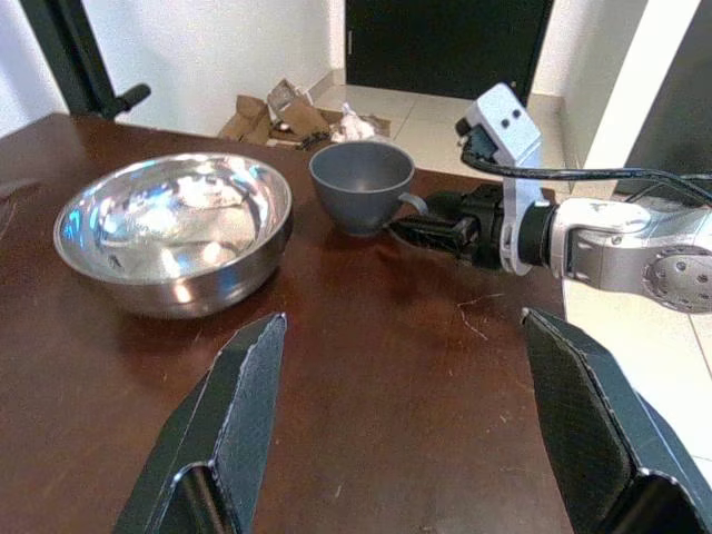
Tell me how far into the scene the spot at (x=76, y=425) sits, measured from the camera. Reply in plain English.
Roughly 28.6cm.

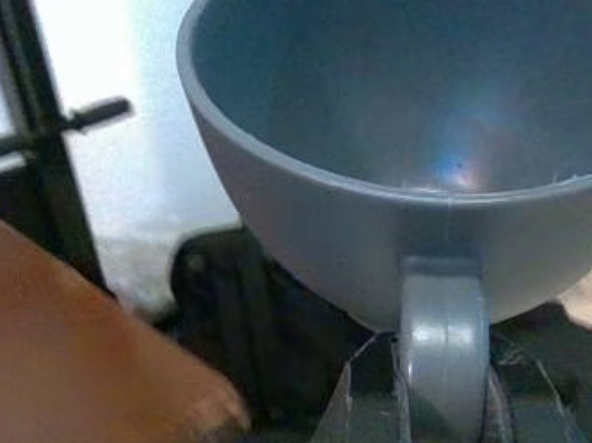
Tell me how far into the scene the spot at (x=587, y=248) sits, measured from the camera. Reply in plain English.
Roughly 10.6cm.

